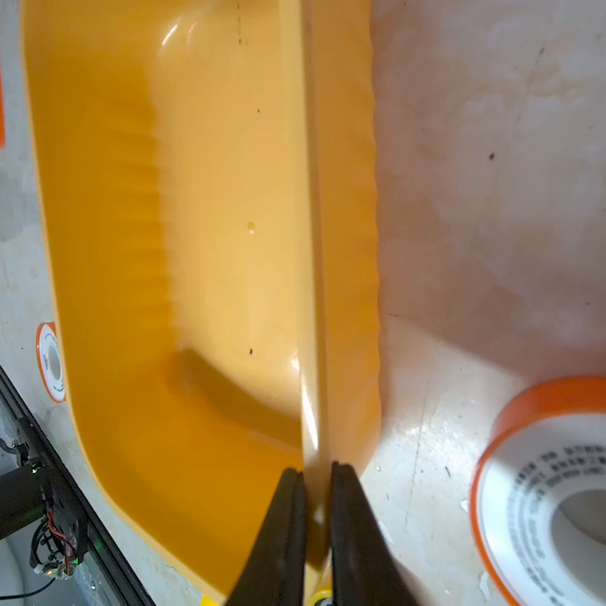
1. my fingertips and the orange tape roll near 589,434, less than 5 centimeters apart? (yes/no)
No.
